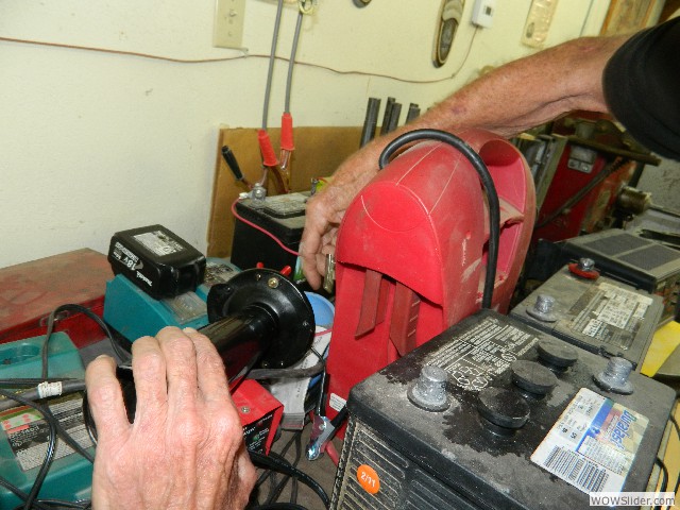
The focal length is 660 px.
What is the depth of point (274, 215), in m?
0.995
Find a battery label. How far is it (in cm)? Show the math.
Location: (592, 443)
Edges: (549, 471), (639, 413)
Size in pixels = √((639 − 549)² + (471 − 413)²) = 107 px
Physical size ≈ 9.4 cm
Depth = focal length × physical size ÷ size in pixels = 660 × 9.4 ÷ 107 = 58.0 cm
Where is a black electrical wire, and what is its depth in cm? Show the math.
Location: (485, 181)
Edges: (425, 130), (491, 302)
Size in pixels = √((491 − 425)² + (302 − 130)²) = 184 px
Physical size ≈ 20.7 cm
Depth = focal length × physical size ÷ size in pixels = 660 × 20.7 ÷ 184 = 74.2 cm
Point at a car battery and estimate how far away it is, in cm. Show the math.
Location: (594, 313)
Edges: (526, 298), (655, 328)
Size in pixels = √((655 − 526)² + (328 − 298)²) = 132 px
Physical size ≈ 16.8 cm
Depth = focal length × physical size ÷ size in pixels = 660 × 16.8 ÷ 132 = 84.0 cm
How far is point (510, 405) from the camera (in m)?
0.587
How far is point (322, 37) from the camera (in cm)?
117.3
